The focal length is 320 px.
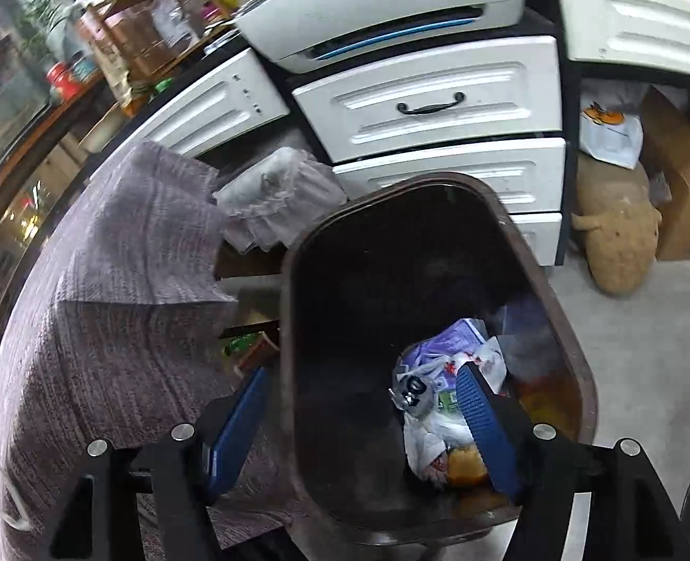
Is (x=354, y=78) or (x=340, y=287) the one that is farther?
(x=354, y=78)

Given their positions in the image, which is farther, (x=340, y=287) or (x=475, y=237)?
(x=340, y=287)

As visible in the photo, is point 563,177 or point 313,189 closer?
point 563,177

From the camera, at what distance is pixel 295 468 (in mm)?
193

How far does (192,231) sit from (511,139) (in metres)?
0.497

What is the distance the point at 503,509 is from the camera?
127 millimetres

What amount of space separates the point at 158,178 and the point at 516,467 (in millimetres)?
339

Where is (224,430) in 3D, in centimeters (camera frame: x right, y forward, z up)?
(-3.4, 7.7, -4.1)

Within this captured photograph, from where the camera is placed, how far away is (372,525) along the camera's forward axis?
0.534 feet

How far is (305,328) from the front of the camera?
0.292 m

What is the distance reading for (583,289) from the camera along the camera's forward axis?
647 mm

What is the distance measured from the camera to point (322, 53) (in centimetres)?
40.2

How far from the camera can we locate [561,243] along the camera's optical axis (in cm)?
60.7

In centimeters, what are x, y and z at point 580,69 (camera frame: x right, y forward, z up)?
(34.8, 30.9, 32.7)

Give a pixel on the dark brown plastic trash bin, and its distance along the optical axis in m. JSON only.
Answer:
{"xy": [307, 273], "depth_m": 0.325}

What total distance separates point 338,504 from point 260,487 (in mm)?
123

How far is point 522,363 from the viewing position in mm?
292

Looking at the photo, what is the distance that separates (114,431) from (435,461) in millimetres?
362
